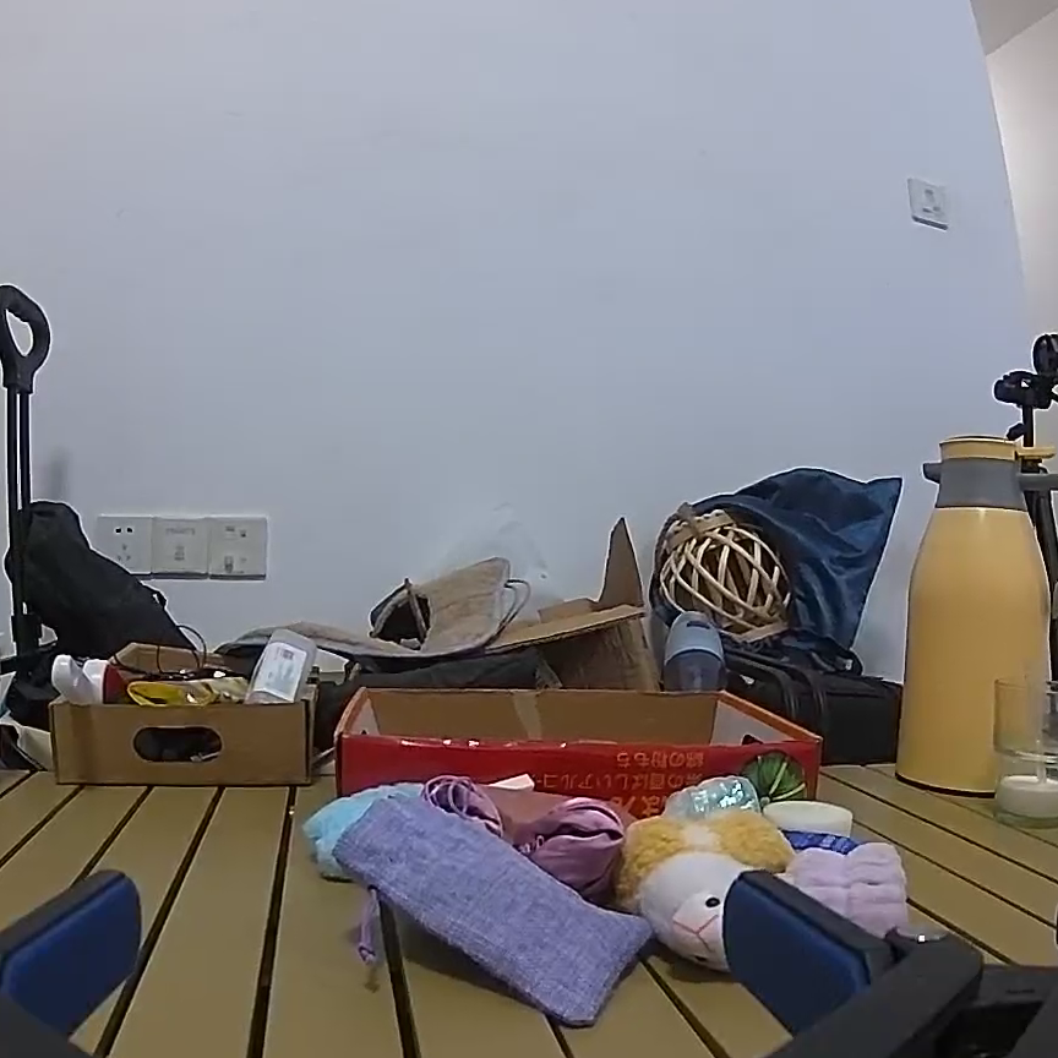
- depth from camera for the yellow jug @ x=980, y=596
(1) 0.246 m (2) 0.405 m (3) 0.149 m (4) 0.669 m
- (4)
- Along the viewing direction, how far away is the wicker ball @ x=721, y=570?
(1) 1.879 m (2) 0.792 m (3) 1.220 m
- (3)
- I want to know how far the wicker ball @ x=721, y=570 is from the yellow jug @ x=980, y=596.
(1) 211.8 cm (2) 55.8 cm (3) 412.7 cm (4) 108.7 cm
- (2)
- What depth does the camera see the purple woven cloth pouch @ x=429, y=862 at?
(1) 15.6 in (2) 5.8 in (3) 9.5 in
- (1)
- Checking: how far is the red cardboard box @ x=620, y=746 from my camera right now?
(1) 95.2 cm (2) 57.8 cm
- (2)
